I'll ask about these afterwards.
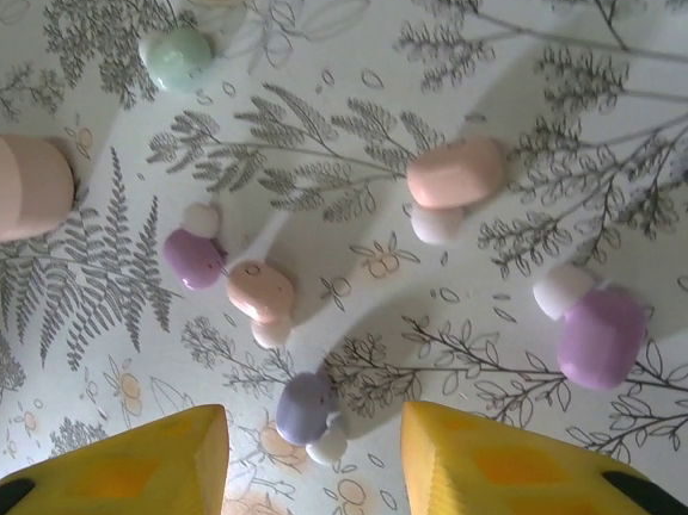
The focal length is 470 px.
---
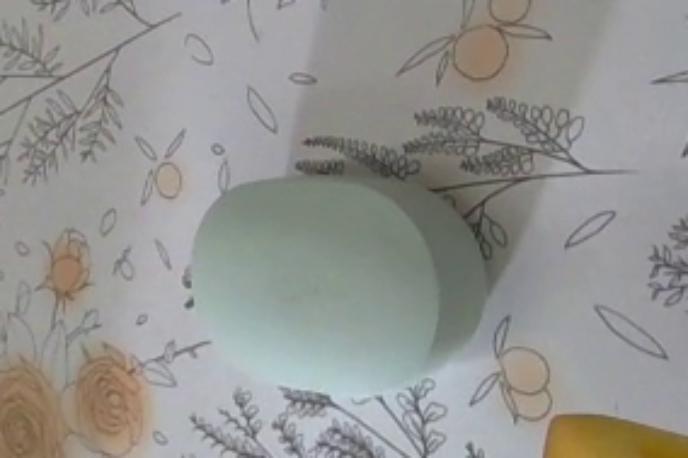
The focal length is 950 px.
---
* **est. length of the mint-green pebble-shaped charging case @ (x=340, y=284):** 6.0 centimetres
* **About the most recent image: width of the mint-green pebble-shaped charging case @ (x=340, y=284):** 4.0 centimetres
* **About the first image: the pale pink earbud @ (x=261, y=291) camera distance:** 13.4 centimetres
